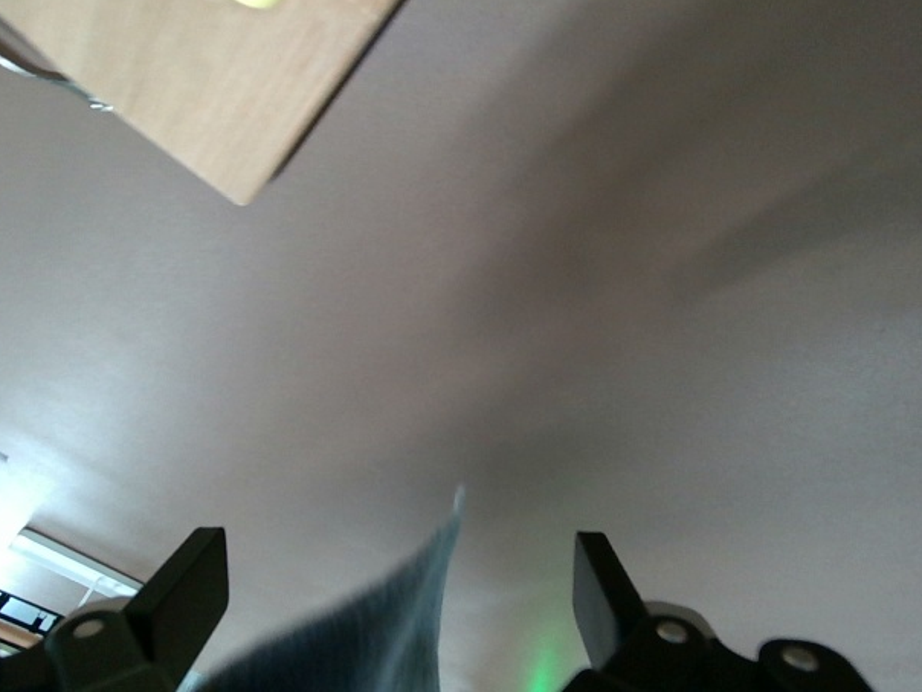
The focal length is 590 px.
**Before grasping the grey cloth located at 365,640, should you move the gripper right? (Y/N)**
N

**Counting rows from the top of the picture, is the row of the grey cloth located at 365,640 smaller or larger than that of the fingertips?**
larger

